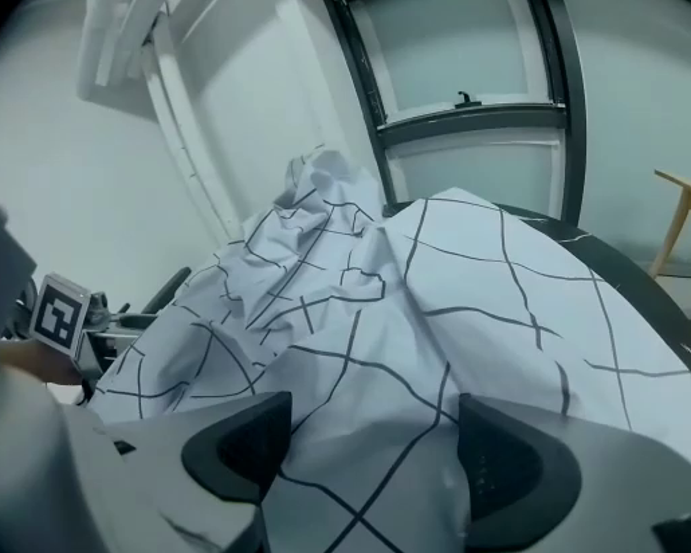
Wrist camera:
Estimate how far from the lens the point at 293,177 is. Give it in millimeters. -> Approx. 308 mm
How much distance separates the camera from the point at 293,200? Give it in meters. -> Approx. 0.290 m
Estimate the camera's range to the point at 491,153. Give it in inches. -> Approx. 27.7 in
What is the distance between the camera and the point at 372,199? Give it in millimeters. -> Approx. 297 mm
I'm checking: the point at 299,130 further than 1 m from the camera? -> No
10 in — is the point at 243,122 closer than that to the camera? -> No
